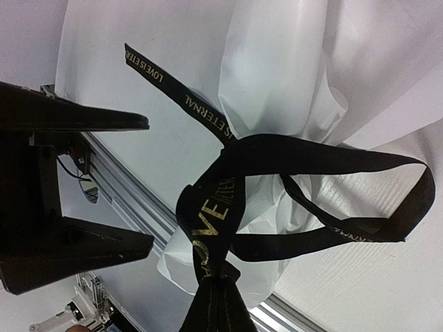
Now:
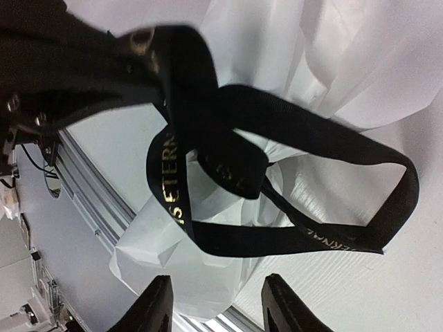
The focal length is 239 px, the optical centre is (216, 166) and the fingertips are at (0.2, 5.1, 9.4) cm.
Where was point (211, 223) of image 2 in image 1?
[251, 233]
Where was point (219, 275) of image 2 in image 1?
[257, 269]
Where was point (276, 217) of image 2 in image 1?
[307, 217]
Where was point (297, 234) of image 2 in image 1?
[325, 233]
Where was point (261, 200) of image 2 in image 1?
[292, 205]
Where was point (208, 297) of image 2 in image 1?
[249, 289]
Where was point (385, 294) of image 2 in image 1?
[408, 277]
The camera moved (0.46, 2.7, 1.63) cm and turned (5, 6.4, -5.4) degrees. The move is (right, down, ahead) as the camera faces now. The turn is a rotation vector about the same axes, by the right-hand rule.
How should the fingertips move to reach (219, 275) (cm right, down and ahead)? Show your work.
In image 1: (257, 269)
Lens distortion: small
With the camera's turn undone = (257, 269) rotated by (-5, -6.4, 5.4) degrees = (220, 296)
Parallax in y = 296 - 275 = 21 px
Pixels from centre = 296 - 166 = 130 px
Depth = (focal length * move down - pixels from centre * move ahead) / parallax = (239 * 2.7 - 130 * 1.63) / 21 = (645.3 - 211.9) / 21 = 433.4 / 21 = 20.6 cm
Right of the camera: about 0.2 cm
Down from the camera: about 10.1 cm
From the fingertips = (right, down, depth) - fingertips = (0.2, 10.1, 20.6) - (0.2, 5.1, 9.4) = (0.0, 5.0, 11.2) cm
Would the fingertips close on that exact spot? no
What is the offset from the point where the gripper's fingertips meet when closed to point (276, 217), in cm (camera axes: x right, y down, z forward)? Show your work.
In image 1: (307, 217)
Lens distortion: too large to triangulate
Estimated depth: about 17.8 cm
Right of the camera: about 4.6 cm
Down from the camera: about 4.0 cm
From the fingertips = (right, down, depth) - fingertips = (4.6, 4.0, 17.8) - (0.2, 5.1, 9.4) = (4.4, -1.1, 8.4) cm
Would the fingertips close on that exact spot? no
